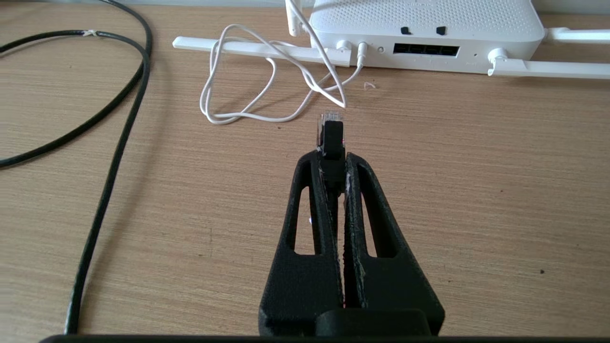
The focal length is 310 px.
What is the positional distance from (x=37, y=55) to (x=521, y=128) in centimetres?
47.4

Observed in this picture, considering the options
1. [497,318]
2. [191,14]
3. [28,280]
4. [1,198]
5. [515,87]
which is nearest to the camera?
[497,318]

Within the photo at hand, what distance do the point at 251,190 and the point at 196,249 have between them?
5.1 centimetres

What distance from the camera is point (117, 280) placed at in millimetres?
182

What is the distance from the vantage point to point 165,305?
0.17 meters

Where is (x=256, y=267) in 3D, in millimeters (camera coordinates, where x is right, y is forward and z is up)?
(-29, 181, -55)

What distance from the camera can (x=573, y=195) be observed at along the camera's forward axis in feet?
0.62

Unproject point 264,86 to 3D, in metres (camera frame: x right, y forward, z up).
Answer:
(-0.037, 0.279, 0.079)

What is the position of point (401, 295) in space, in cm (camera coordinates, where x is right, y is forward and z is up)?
(2.2, 7.1, -2.8)

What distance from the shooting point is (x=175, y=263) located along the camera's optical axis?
18.5 cm

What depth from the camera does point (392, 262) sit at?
0.08 m

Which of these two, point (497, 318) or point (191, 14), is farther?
point (191, 14)

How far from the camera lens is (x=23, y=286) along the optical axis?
0.18 m

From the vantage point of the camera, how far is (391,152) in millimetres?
228

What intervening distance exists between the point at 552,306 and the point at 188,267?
0.20 meters

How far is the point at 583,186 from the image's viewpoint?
0.634ft

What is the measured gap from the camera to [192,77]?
29.0cm

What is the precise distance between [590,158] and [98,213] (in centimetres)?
33.4

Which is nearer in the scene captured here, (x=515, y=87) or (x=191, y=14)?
(x=515, y=87)

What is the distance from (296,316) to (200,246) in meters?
0.14

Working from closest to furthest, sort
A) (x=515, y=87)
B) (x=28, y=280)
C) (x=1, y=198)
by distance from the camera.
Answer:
(x=28, y=280), (x=1, y=198), (x=515, y=87)

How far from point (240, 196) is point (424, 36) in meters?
0.20

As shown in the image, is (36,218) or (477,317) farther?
(36,218)
